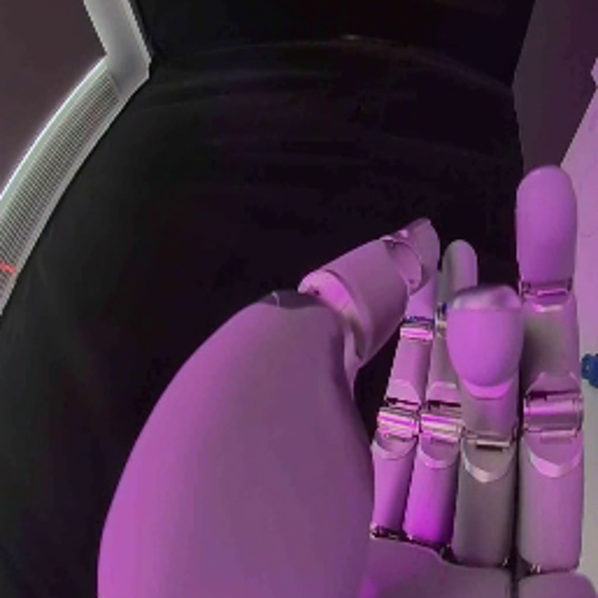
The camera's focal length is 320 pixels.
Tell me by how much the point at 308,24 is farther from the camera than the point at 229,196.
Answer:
about 26.6 centimetres
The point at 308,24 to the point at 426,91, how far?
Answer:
about 56.0 centimetres
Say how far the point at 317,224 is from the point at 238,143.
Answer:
about 39.6 centimetres
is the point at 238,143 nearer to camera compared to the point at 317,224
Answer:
no
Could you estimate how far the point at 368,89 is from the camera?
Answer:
about 91.1 centimetres
